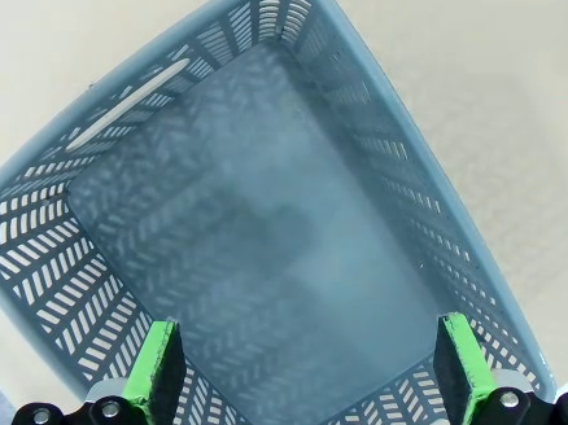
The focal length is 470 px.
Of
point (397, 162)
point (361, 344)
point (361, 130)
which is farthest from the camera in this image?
point (361, 344)

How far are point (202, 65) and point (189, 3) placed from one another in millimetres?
71

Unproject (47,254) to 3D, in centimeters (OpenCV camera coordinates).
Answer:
(-15.1, 2.9, 27.3)

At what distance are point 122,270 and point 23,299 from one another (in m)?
0.114

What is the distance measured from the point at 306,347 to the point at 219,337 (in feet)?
0.226

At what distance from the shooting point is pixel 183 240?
33.7 centimetres

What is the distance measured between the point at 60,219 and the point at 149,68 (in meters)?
0.163

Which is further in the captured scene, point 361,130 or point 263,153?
point 263,153

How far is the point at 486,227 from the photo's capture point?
352 mm

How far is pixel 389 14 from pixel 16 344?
0.408 m

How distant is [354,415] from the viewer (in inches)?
14.52

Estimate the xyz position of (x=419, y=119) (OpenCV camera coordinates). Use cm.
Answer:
(10.0, -6.7, 33.0)

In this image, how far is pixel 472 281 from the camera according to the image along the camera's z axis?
0.844ft

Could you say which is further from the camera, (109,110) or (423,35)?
(423,35)

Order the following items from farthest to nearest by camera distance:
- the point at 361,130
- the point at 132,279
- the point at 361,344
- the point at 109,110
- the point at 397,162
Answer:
1. the point at 361,344
2. the point at 132,279
3. the point at 361,130
4. the point at 397,162
5. the point at 109,110

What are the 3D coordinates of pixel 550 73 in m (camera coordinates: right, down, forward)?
(0.216, -0.110, 0.325)

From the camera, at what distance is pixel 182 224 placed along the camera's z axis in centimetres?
33.5

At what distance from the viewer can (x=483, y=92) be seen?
12.87 inches

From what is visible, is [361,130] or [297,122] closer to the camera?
[361,130]

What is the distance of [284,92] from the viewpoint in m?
0.317

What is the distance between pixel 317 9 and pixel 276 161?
143mm

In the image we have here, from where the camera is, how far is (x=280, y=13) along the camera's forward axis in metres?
0.236

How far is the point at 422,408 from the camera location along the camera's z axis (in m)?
0.323
